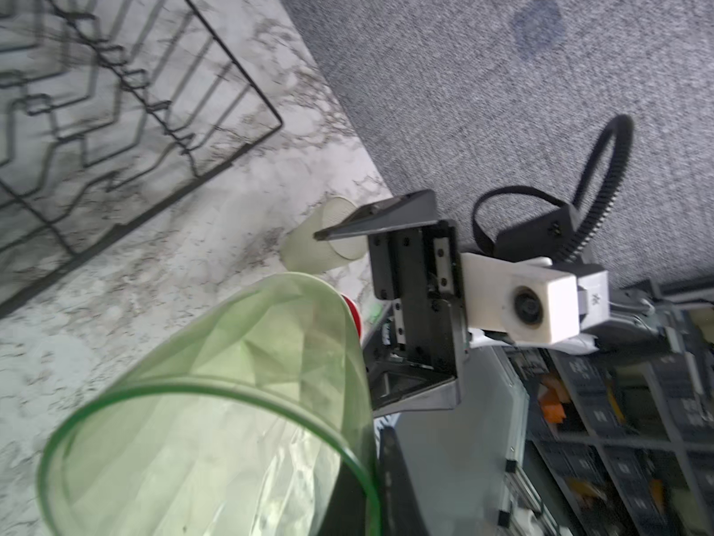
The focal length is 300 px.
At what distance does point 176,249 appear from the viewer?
34.7 centimetres

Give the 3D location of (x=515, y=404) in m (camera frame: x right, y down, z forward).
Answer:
(0.447, 0.357, 0.814)

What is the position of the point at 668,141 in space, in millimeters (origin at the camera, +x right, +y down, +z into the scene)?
(491, -186, 456)

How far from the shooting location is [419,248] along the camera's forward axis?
22.1cm

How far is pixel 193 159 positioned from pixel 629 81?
63.9 cm

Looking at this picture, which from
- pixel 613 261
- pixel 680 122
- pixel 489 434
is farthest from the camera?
pixel 489 434

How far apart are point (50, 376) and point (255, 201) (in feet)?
0.887

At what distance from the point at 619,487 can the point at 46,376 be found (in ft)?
10.996

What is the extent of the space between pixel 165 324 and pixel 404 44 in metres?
0.599

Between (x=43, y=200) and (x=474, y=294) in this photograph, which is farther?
(x=43, y=200)

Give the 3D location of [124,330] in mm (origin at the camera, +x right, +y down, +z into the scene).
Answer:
(-223, 57, 296)

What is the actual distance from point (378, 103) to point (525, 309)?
2.025ft

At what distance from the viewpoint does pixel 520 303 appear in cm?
15.9

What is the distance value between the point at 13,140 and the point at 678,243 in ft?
2.986

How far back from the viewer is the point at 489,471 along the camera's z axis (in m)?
0.648

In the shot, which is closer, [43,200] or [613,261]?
[43,200]

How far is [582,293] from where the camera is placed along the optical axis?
141mm

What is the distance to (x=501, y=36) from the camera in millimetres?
500

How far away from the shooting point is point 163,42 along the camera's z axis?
40.3cm

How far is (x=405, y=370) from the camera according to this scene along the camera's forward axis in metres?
0.223

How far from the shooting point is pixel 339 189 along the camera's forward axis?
21.99 inches

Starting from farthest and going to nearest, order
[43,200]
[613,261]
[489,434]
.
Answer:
[489,434], [613,261], [43,200]

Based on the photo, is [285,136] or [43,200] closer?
[43,200]
